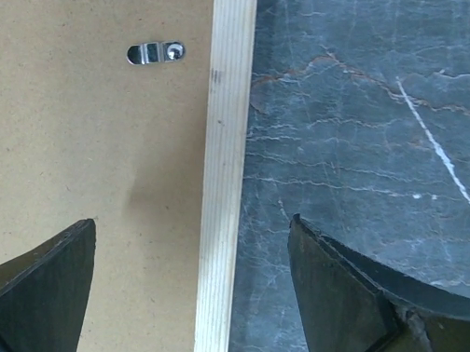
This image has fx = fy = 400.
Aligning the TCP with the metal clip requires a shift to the left.
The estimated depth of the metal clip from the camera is seventeen centimetres.
